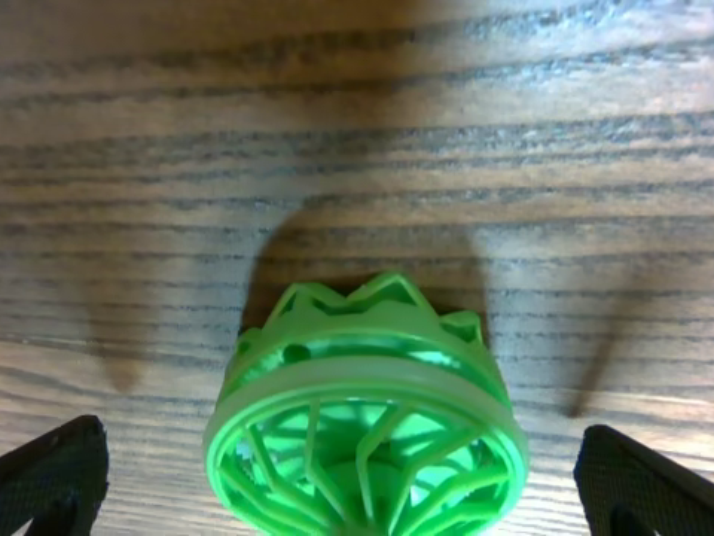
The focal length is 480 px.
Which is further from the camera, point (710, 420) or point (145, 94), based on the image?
point (710, 420)

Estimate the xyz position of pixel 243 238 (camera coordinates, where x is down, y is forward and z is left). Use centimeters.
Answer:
(-0.5, 8.0, 1.9)

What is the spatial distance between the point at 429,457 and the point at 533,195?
4.2cm

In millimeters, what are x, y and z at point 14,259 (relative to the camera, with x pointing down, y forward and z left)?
(-1, 84, 61)

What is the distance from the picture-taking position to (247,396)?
67 millimetres

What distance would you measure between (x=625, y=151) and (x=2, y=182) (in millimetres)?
95

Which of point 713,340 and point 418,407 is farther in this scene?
point 713,340

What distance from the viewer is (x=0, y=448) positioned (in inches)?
4.55

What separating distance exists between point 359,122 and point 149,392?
7.3 cm

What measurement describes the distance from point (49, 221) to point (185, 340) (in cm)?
3.2

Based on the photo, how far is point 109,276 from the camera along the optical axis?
8.5 centimetres

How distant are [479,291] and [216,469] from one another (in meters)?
0.052

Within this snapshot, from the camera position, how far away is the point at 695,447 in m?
0.107

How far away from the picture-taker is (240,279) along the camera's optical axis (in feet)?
0.277

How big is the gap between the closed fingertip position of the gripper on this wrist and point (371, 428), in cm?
2.9

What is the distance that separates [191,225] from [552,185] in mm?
57

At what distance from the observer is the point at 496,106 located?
2.63 inches

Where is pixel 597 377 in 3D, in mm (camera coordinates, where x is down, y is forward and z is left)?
(21, 95, -47)

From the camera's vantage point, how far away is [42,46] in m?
0.064

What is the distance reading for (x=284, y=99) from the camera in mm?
67

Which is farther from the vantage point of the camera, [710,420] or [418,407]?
[710,420]

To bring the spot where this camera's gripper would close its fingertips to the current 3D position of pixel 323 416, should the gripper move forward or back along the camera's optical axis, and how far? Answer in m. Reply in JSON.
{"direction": "back", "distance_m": 0.026}

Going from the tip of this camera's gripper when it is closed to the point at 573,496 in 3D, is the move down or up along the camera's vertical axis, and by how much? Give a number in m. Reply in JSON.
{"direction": "down", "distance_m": 0.022}

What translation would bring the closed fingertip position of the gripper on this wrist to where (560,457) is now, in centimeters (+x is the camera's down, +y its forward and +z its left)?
(0.9, 1.5, -4.9)

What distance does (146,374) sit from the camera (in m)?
0.099
